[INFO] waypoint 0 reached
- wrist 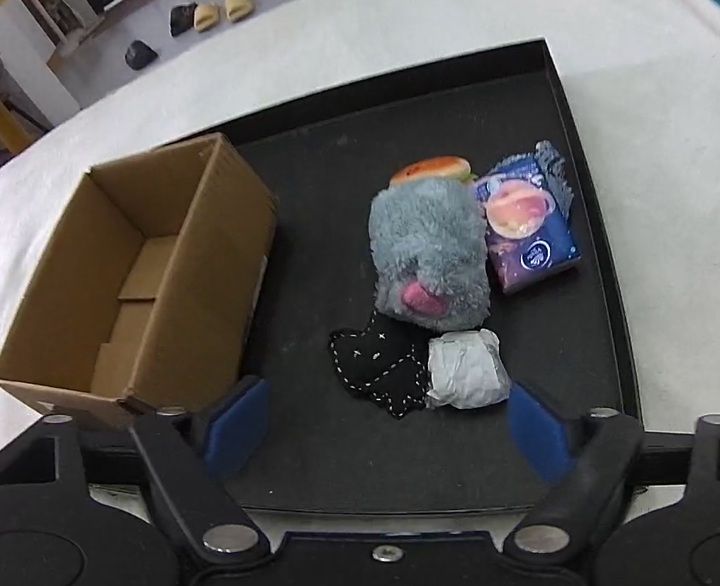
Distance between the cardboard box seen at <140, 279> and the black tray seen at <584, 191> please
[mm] Measured in 3D, the distance from the cardboard box seen at <140, 279> to the black tray seen at <584, 191> is 340mm.
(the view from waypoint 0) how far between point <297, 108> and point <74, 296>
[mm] In the real scene, point <297, 108> and point <74, 296> are separated by 242mm, point to point.
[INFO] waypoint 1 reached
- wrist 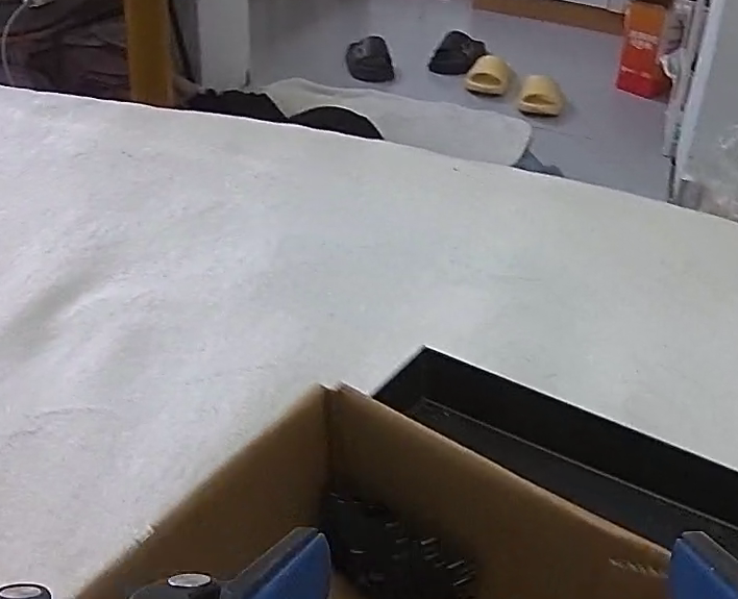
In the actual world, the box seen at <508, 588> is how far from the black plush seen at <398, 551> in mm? Measured point to point, the box seen at <508, 588> and the black plush seen at <398, 551> are 42mm apart.
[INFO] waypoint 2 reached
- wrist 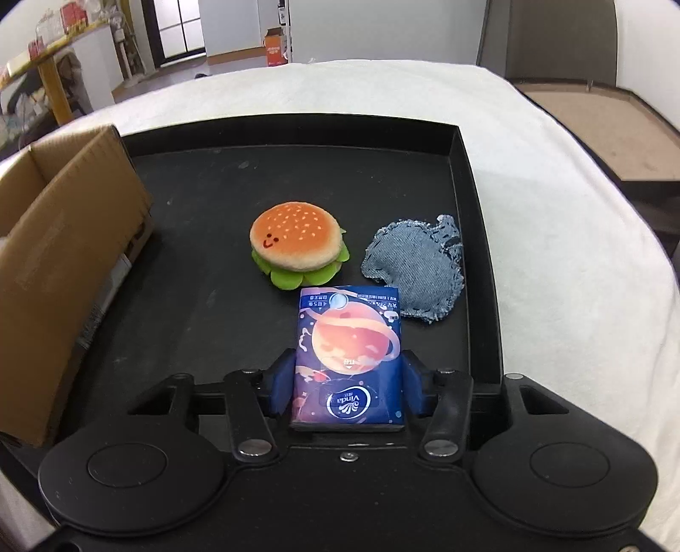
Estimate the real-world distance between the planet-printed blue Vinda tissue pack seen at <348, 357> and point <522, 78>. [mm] The real-world distance between the planet-printed blue Vinda tissue pack seen at <348, 357> and point <522, 78> is approximately 609mm.
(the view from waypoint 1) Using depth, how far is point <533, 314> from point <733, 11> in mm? In the real scene, point <533, 314> and point <733, 11> are separated by 1059mm, point to point.
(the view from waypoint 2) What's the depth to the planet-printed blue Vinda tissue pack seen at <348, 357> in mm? Measured from the camera, the planet-printed blue Vinda tissue pack seen at <348, 357> is 116mm away.
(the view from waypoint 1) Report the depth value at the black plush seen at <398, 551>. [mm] The photo places the black plush seen at <398, 551> at a depth of 275mm.
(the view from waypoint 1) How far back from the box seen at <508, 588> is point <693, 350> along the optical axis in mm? How much farther point <693, 350> is than the box seen at <508, 588> from the camera: 184mm.
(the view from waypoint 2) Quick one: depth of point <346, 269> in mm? Point <346, 269> appears at a camera distance of 183mm.
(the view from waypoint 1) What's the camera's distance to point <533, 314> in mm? The depth of point <533, 314> is 473mm.
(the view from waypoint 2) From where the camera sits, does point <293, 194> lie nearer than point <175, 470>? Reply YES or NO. NO
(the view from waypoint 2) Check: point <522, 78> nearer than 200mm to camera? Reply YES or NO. NO
